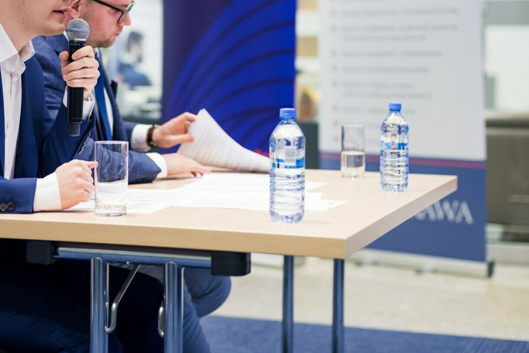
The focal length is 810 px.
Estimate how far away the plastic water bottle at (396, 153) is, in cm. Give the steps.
Edges: (394, 102), (393, 191)
Real size ≈ 22.5 cm
Size in pixels = √((394 − 393)² + (191 − 102)²) = 89 px
Depth = focal length × real size / size in pixels = 810 × 22.5 / 89 = 204.8 cm
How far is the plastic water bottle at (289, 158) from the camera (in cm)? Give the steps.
Edges: (287, 107), (286, 222)
Real size ≈ 21.2 cm
Size in pixels = √((287 − 286)² + (222 − 107)²) = 115 px
Depth = focal length × real size / size in pixels = 810 × 21.2 / 115 = 149.3 cm
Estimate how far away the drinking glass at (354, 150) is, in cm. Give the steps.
Edges: (353, 124), (352, 177)
Real size ≈ 15.1 cm
Size in pixels = √((353 − 352)² + (177 − 124)²) = 53 px
Depth = focal length × real size / size in pixels = 810 × 15.1 / 53 = 230.8 cm
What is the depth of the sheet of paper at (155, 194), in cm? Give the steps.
Edges: (127, 194), (184, 194)
Real size ≈ 12.7 cm
Size in pixels = 184 − 127 = 57 px
Depth = focal length × real size / size in pixels = 810 × 12.7 / 57 = 180.5 cm
